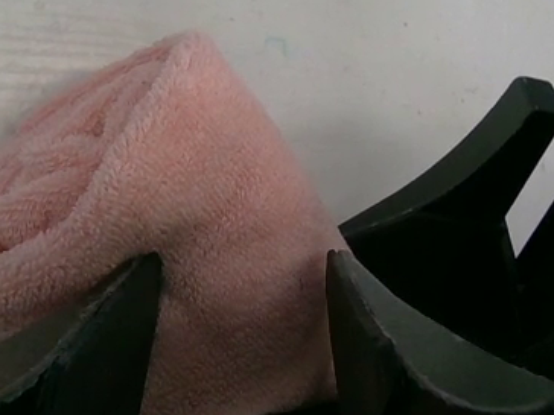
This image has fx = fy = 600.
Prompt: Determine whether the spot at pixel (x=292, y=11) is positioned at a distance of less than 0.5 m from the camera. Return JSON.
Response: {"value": true}

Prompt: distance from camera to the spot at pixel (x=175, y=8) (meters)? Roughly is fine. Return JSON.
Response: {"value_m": 0.22}

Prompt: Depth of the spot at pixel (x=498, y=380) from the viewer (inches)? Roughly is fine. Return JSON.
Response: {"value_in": 3}

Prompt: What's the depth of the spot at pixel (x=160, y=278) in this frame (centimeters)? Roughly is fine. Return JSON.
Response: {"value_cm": 14}

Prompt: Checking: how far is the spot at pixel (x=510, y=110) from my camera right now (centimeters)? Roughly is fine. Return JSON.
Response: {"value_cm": 17}

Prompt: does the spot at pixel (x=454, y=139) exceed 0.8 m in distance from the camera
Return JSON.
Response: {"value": false}

